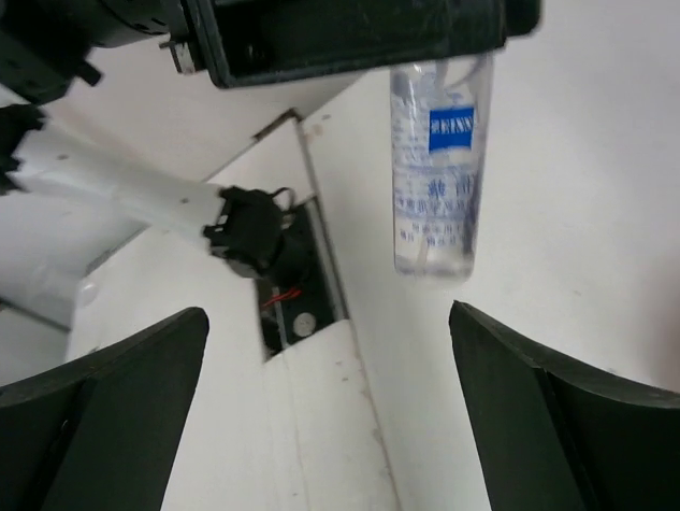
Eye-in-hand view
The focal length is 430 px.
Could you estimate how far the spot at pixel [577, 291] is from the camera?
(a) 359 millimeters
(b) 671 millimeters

a

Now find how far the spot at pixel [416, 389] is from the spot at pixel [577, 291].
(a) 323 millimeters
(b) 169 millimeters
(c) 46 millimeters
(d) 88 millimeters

b

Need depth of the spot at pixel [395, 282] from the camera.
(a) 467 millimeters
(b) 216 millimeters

a

